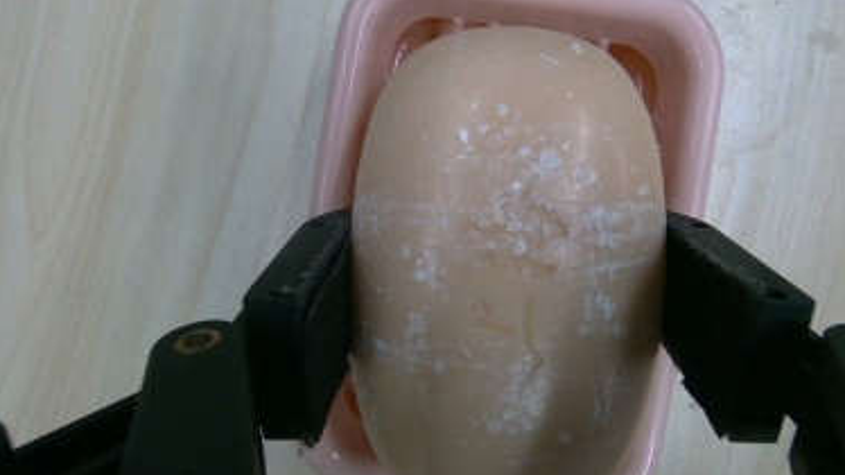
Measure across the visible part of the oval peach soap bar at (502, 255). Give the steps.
Actual size ≈ 5.2 cm
Edge pixels: (355, 255), (663, 255)
Size in the image = 663 - 355 = 308 px
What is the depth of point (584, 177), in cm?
7.5
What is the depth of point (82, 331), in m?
0.144
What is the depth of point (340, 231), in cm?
8.5
